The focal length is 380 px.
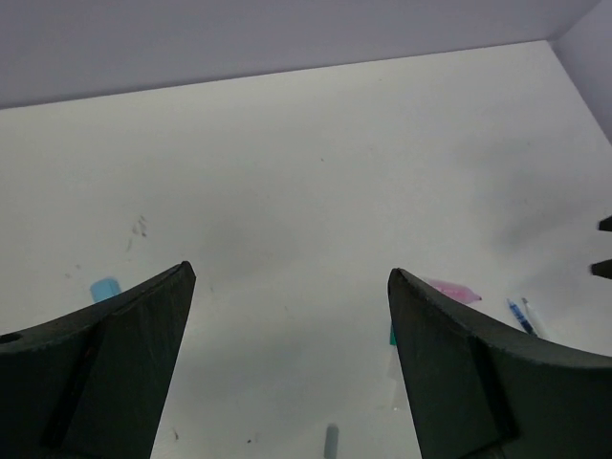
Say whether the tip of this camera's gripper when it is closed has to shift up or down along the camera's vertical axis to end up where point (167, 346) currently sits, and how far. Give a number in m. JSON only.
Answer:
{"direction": "down", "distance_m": 0.021}

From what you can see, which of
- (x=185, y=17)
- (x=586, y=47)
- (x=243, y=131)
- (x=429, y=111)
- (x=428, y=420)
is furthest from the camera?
(x=586, y=47)

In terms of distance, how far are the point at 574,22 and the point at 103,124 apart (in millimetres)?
891

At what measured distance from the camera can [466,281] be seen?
517 millimetres

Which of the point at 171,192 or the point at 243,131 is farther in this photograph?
the point at 243,131

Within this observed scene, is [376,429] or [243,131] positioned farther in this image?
[243,131]

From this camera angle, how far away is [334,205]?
49.4 centimetres

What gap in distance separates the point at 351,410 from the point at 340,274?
0.155m

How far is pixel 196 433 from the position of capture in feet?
1.202

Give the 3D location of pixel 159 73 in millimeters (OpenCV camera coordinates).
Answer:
(-177, -193, 452)

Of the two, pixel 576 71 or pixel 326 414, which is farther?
pixel 576 71

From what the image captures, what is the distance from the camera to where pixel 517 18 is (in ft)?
2.140

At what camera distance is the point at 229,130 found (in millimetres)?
482

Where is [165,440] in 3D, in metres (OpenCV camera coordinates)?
(-0.134, 0.201, 0.357)

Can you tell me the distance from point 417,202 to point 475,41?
36.1cm

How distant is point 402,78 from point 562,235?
36.5 centimetres

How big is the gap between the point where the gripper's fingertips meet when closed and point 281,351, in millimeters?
291

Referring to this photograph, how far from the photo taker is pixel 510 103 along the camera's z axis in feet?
2.188

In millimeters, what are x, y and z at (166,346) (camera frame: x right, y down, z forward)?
(-46, 38, 123)

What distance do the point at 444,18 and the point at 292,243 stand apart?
0.427m

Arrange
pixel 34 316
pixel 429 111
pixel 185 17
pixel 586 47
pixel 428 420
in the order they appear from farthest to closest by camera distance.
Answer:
pixel 586 47, pixel 429 111, pixel 185 17, pixel 34 316, pixel 428 420

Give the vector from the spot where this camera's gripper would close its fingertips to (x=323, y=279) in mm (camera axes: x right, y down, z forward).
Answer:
(29, 41, 308)

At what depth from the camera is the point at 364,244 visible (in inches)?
19.24

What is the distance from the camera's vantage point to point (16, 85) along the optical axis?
0.391 meters

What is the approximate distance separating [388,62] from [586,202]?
0.422m

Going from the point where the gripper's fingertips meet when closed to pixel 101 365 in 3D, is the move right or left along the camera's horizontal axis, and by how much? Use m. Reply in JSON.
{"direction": "left", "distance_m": 0.040}

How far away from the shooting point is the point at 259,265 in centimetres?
43.8
